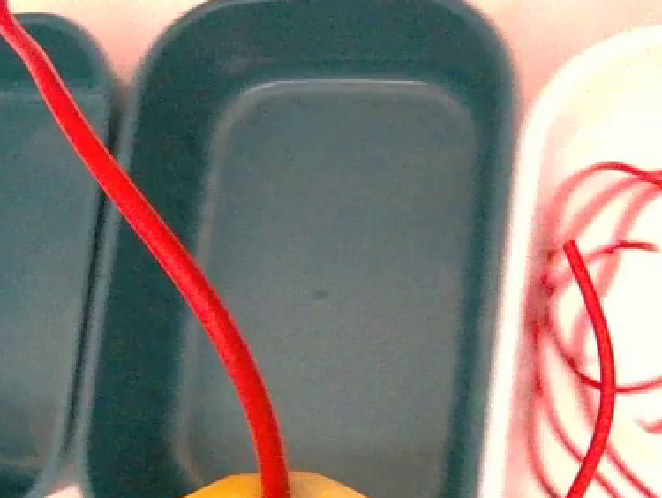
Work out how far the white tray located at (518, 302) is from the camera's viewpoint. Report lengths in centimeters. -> 25.0 cm
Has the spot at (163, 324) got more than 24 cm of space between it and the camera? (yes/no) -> Yes
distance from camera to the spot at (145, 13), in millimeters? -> 387 mm
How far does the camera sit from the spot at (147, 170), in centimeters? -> 31.2 cm
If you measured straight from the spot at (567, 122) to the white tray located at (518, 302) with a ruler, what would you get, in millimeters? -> 83 mm
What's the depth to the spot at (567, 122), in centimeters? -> 28.6 cm
